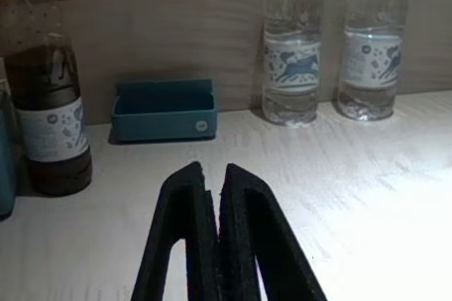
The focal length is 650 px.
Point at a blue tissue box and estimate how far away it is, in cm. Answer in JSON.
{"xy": [165, 110], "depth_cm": 73.0}
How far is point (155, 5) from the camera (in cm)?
70.6
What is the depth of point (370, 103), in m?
0.721
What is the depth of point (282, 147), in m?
0.682
